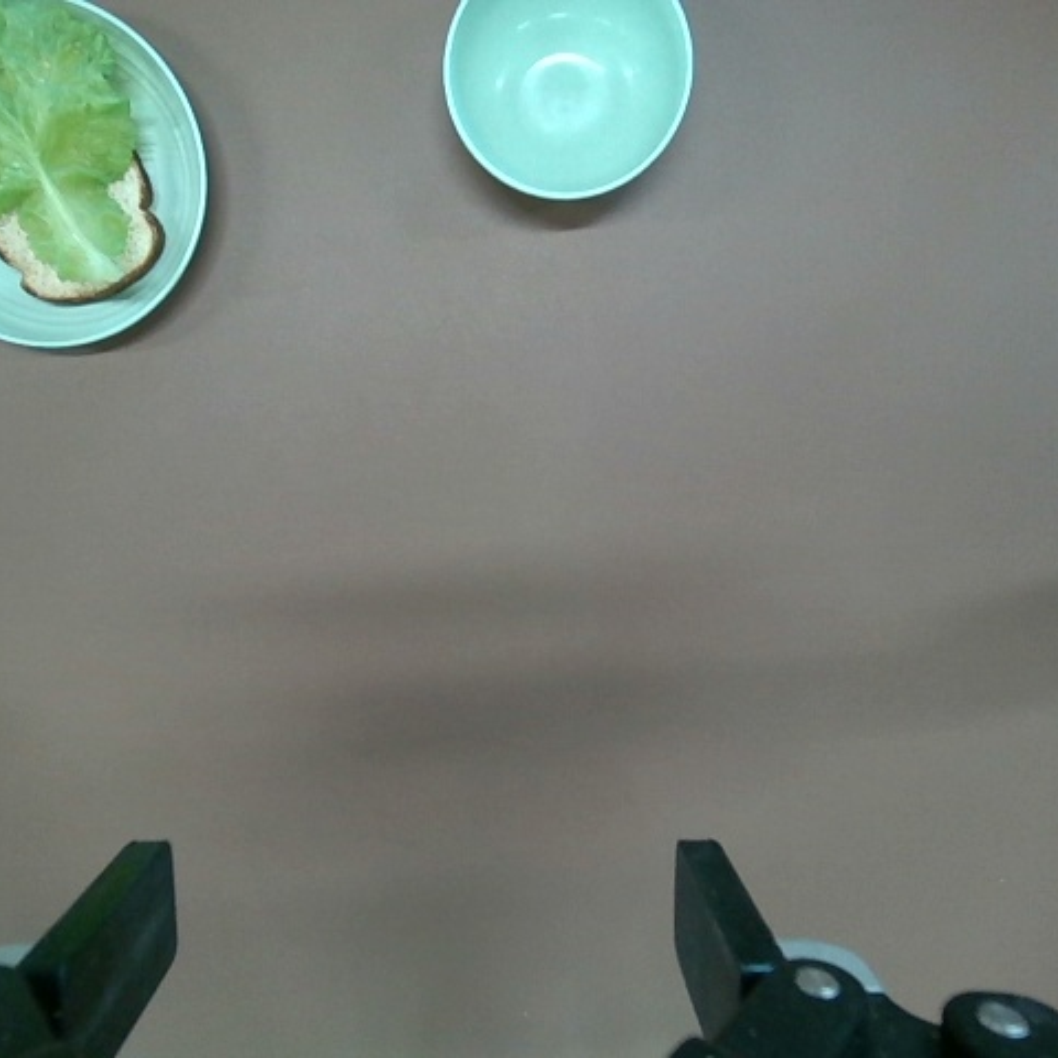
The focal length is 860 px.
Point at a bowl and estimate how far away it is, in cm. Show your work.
Position in the image: (565, 89)
Edge pixels: (448, 100), (686, 100)
Size in the image = 686 - 448 = 238 px
Real size ≈ 13.3 cm
Distance from the camera = focal length × real size / size in the image = 860 × 13.3 / 238 = 48.1 cm
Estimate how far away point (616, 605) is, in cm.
56.4
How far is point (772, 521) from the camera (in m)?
0.553
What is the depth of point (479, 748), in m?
0.582
